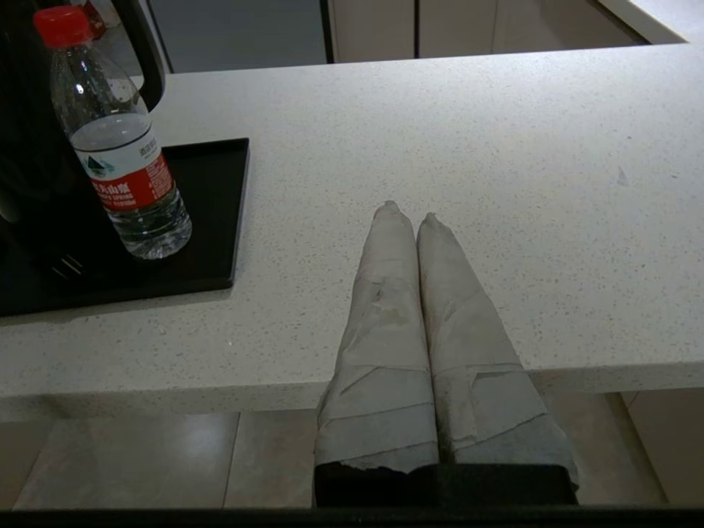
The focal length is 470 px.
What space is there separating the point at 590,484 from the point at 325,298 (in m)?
0.941

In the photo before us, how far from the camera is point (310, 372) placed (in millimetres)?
359

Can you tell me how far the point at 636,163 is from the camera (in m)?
0.518

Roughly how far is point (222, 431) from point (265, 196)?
3.015 feet

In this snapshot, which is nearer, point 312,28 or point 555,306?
point 555,306

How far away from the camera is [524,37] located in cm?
164.1

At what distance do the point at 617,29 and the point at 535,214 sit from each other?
81.8cm

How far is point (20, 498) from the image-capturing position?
3.865 ft

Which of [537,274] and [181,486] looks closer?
[537,274]

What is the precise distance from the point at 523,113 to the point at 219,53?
5.127ft

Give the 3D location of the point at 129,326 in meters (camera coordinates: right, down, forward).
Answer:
(-0.186, 0.053, 0.405)

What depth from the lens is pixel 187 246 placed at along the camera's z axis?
0.469m

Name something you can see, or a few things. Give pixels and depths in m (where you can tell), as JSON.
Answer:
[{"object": "red-capped water bottle", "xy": [115, 147]}, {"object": "tray", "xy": [211, 213], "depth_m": 0.505}]

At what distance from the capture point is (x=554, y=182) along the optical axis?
1.655 ft

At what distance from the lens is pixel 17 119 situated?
398 millimetres

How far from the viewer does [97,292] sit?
1.366 feet

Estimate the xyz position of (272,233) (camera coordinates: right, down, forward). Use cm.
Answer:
(-7.9, -3.0, 47.9)

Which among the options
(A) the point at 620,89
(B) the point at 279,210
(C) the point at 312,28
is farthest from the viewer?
(C) the point at 312,28
